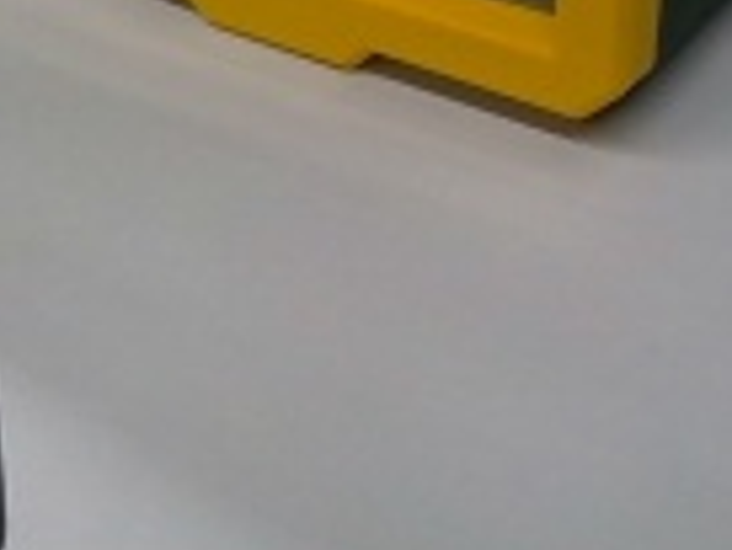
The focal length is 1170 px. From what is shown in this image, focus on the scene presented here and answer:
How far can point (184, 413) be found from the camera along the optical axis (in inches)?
8.46

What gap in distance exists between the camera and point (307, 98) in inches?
11.43

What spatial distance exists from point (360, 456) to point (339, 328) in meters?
0.033

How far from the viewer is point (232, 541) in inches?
7.57

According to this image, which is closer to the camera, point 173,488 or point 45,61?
point 173,488

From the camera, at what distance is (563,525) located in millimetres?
188

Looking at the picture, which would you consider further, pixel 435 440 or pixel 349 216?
pixel 349 216

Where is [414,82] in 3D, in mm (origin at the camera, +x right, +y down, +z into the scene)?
(13, -49, 292)

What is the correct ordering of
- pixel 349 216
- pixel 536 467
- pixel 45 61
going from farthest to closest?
pixel 45 61 > pixel 349 216 > pixel 536 467

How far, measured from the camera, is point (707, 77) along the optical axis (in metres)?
0.283

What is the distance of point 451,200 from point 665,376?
0.220ft

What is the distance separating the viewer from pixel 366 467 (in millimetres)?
201

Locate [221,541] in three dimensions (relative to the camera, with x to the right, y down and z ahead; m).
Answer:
(-0.023, 0.043, 0.193)

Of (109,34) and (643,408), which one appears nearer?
(643,408)

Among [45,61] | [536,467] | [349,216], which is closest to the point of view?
[536,467]

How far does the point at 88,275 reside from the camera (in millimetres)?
247

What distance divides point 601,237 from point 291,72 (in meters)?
0.101

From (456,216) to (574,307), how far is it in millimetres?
37

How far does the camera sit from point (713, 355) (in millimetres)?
214

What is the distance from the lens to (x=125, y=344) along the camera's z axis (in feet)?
0.754

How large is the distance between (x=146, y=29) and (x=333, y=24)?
0.061 m

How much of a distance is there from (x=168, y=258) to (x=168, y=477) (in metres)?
0.059

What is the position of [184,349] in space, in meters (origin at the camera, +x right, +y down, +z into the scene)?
(-0.034, 0.014, 0.227)
